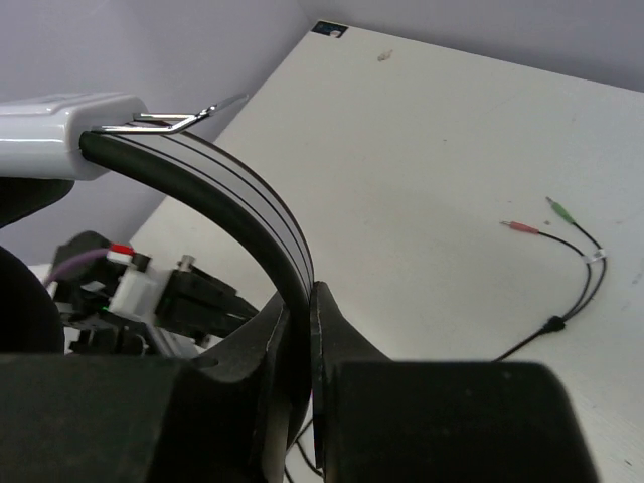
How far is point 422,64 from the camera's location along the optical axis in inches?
28.36

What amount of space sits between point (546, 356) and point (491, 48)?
50.1cm

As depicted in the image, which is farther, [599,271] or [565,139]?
[565,139]

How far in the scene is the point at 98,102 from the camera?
0.095 m

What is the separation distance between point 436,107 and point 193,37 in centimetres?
53.1

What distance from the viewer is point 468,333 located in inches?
19.17

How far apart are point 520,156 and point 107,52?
2.470ft

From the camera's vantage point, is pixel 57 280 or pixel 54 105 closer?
pixel 54 105

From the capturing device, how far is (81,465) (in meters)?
0.029

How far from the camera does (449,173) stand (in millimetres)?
597

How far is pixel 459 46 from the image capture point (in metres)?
0.698

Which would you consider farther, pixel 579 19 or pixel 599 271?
pixel 579 19

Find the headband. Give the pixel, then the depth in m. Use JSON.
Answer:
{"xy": [242, 201], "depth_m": 0.100}

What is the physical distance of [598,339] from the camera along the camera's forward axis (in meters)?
0.422

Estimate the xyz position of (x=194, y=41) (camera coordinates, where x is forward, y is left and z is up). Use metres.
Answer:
(0.827, 0.270, 0.435)

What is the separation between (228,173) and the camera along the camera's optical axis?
0.103 metres

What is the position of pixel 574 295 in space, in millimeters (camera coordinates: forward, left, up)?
(451, -291, -55)

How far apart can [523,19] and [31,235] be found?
0.983 metres
